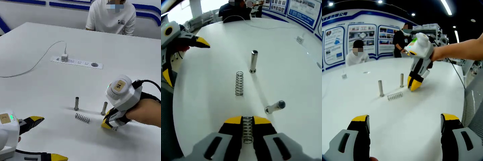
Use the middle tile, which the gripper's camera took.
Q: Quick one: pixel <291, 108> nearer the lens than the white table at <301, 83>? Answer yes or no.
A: yes
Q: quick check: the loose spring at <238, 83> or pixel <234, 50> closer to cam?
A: the loose spring at <238, 83>
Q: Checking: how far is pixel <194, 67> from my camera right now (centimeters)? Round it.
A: Maybe 20 centimeters.
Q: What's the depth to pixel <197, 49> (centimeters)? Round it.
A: It's 25 centimeters away.
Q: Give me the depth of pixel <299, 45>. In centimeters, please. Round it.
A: It's roughly 25 centimeters from the lens.
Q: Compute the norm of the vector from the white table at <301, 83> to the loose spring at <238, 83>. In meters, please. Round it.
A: I'd say 0.17 meters.
